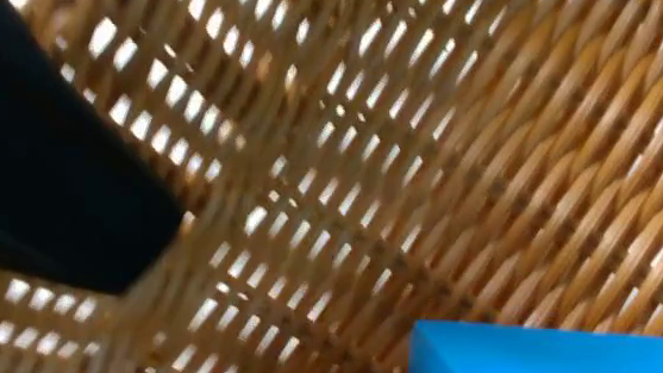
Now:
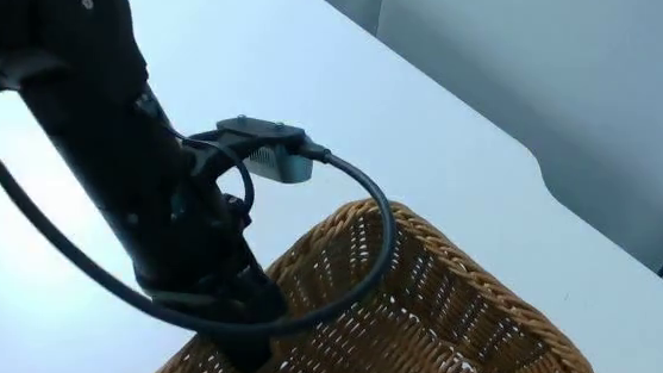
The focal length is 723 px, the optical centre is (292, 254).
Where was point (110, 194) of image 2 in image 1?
moved
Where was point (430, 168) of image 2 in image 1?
out of view
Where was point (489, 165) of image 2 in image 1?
out of view
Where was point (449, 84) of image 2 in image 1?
out of view
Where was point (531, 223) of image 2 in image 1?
out of view
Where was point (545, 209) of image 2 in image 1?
out of view
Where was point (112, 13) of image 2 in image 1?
moved
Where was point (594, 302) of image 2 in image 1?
out of view
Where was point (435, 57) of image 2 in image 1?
out of view
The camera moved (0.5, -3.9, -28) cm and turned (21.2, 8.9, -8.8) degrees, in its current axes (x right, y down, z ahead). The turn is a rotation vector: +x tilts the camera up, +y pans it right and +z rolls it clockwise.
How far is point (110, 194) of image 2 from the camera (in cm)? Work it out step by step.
In image 1: it moved, so can't triangulate
Depth by eye ≈ 34.4 cm
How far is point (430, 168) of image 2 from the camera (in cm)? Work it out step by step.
In image 1: out of view, so can't triangulate
Depth by eye ≈ 66.4 cm
